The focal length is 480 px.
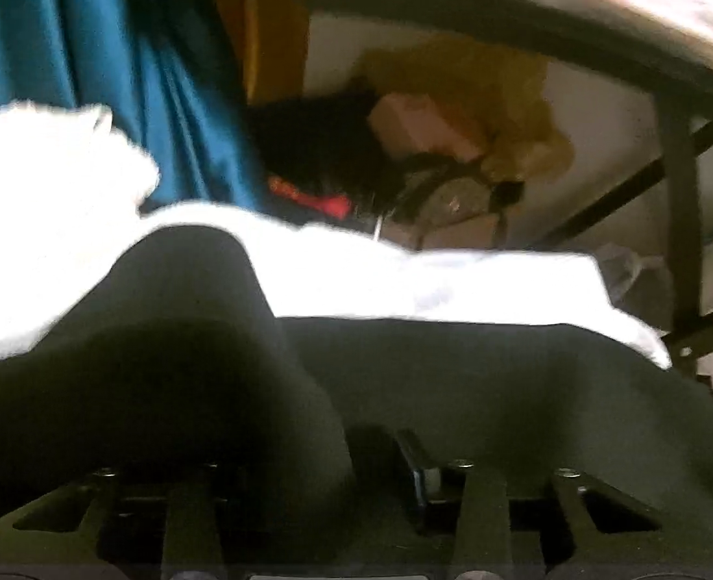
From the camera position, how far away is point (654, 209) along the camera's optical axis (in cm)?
69.2

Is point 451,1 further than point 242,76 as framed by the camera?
No

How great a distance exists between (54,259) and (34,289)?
31mm

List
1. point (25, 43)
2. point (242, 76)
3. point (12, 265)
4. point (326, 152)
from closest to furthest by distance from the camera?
point (12, 265) < point (25, 43) < point (242, 76) < point (326, 152)

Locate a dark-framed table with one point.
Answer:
(490, 13)

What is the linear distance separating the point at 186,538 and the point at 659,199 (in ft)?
2.72

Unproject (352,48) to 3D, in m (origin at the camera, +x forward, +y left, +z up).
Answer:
(0.701, 0.003, 0.382)

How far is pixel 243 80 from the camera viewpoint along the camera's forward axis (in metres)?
0.47

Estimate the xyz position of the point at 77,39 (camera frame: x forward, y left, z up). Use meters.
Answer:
(0.329, 0.237, 0.223)

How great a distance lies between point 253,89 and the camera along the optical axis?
0.55 m

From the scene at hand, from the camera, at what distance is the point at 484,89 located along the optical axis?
0.68 meters

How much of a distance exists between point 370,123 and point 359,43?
0.15 metres

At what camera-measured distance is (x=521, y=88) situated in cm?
66.8

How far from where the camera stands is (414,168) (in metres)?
0.62

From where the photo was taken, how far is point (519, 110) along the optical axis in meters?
0.69

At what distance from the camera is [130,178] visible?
0.34 m

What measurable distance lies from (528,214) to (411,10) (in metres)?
0.46

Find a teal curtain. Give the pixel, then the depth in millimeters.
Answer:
[56, 4], 300 millimeters

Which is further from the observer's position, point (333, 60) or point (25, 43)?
point (333, 60)
